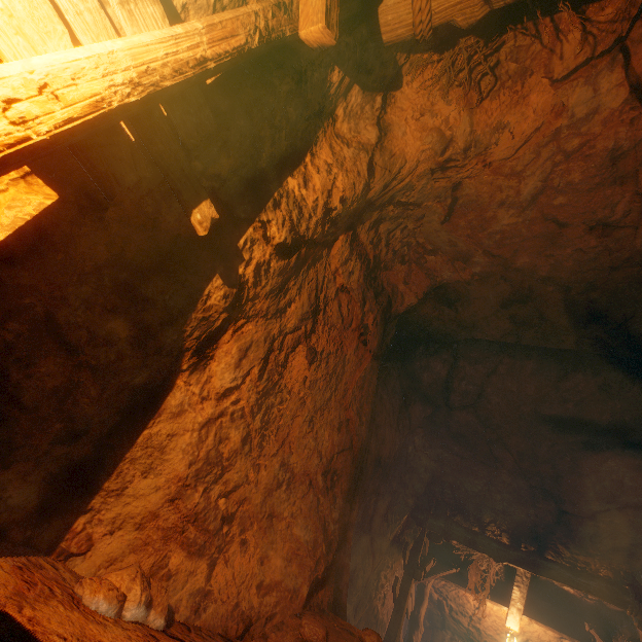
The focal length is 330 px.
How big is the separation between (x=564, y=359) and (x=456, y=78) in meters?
4.70

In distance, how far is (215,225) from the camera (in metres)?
2.15

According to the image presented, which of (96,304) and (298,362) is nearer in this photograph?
(96,304)

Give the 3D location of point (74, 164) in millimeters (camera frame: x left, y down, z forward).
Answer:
(1174, -747, 1565)

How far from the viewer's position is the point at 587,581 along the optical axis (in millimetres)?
6117

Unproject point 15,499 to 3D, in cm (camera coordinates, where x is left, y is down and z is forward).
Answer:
(154, 90, 165)

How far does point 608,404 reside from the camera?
205 inches

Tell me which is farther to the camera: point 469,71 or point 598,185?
point 598,185

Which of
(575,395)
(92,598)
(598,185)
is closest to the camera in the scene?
(92,598)

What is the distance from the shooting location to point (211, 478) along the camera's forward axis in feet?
8.28

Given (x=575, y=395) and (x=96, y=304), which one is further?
(x=575, y=395)

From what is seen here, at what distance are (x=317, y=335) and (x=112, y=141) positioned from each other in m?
2.45

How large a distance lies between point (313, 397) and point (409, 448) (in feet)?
15.4

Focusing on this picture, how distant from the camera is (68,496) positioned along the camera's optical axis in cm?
192

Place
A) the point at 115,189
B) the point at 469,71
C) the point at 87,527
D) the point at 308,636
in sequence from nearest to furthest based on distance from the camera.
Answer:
1. the point at 115,189
2. the point at 87,527
3. the point at 308,636
4. the point at 469,71

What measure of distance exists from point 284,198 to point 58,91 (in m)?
1.71

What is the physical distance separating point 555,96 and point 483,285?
2.31 metres

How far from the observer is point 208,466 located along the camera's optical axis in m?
2.51

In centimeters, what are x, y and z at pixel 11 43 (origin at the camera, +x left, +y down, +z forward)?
(97, -87, 103)

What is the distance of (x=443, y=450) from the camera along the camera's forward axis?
293 inches

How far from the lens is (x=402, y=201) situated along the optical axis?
3855 millimetres

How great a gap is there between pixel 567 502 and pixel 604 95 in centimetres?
711

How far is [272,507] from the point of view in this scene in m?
2.99
